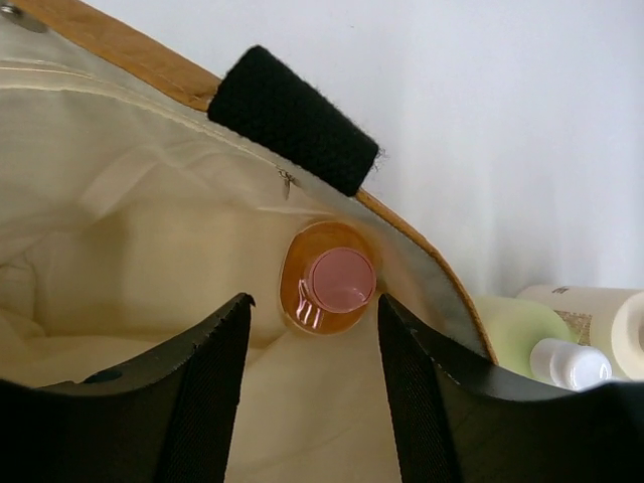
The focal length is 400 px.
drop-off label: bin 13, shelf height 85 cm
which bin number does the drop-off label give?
The label gives bin 13.
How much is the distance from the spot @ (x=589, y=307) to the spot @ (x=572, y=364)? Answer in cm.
9.8 cm
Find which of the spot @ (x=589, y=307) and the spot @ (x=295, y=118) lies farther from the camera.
The spot @ (x=589, y=307)
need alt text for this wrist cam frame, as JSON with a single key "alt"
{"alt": "Two dark gripper fingers over an open beige fabric container with a small capped bottle inside, and more containers on the white surface to the right"}
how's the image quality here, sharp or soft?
It's a bit soft and grainy, with dim light inside the container.
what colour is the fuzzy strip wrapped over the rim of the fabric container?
black
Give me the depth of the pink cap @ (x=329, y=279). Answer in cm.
17.8 cm
